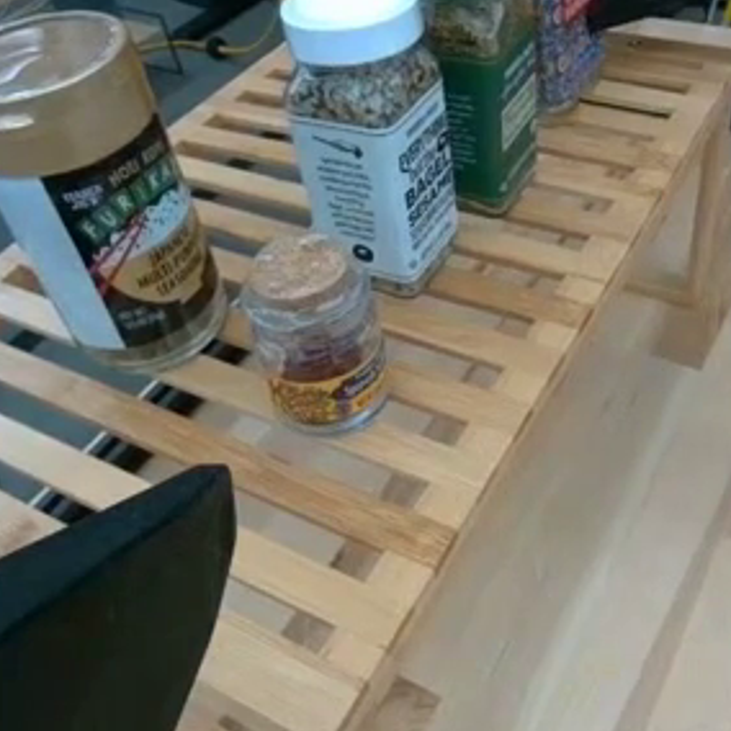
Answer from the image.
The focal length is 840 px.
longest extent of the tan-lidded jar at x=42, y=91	12 centimeters
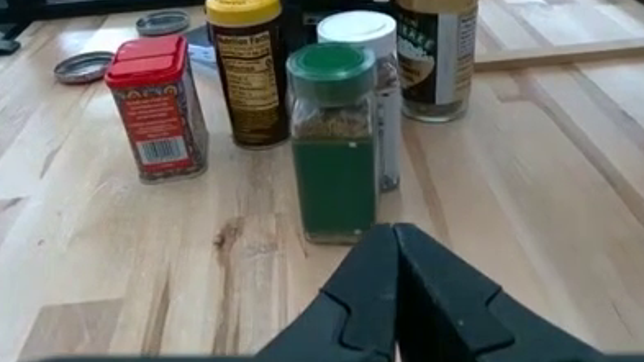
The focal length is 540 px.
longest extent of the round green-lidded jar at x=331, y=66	11 centimeters
